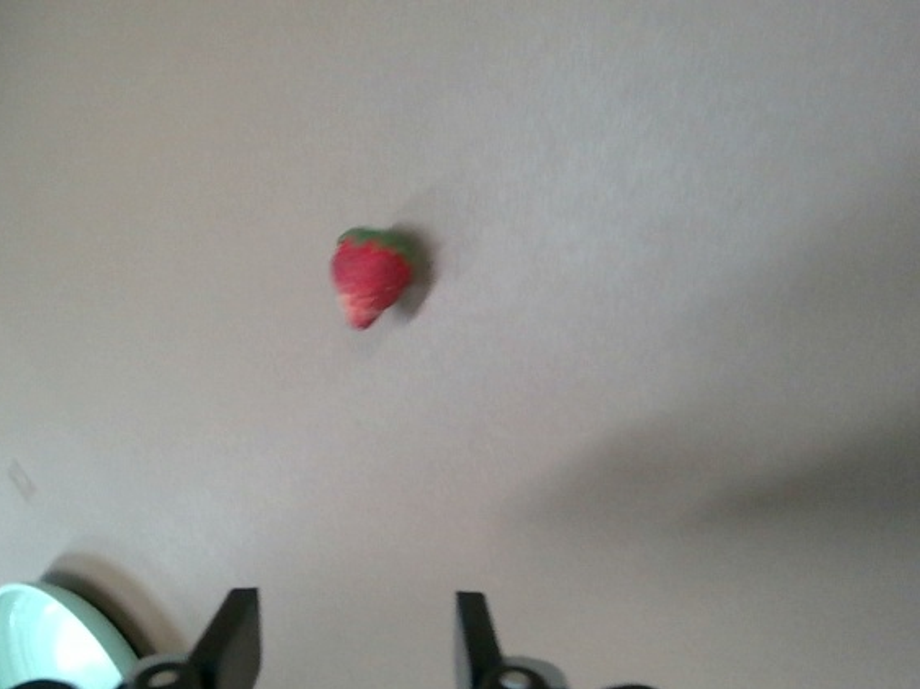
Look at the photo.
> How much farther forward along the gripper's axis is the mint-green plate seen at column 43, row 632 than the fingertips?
12.1 inches.
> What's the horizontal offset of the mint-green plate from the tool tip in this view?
10.4 inches left.
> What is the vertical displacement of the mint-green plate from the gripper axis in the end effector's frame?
6.3 inches down.
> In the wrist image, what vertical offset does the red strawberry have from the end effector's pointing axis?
4.0 inches up.
